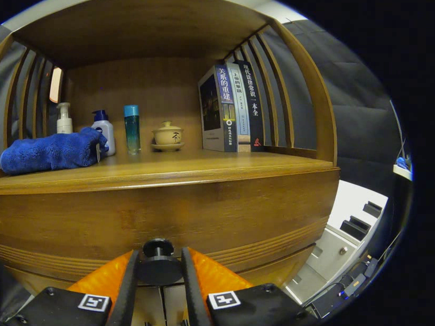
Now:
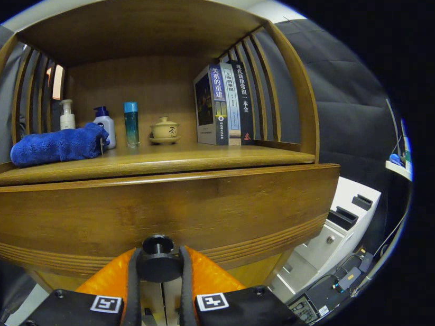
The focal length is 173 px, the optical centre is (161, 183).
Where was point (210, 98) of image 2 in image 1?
[216, 101]
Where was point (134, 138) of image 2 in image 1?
[135, 144]
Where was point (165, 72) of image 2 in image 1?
[168, 73]
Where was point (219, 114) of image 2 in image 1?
[227, 118]
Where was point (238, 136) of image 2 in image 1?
[247, 141]
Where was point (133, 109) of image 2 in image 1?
[134, 113]
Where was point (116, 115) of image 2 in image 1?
[115, 120]
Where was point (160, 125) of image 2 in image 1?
[163, 130]
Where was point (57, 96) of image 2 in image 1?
[54, 99]
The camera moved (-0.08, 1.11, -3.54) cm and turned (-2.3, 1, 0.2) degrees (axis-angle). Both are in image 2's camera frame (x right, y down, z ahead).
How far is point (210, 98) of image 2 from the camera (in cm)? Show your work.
Match in image 1: (216, 101)
Lens distortion: too large to triangulate
Depth ≈ 37.2 cm
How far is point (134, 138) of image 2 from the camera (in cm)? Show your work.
Match in image 1: (135, 144)
Lens distortion: too large to triangulate
Depth ≈ 46.9 cm
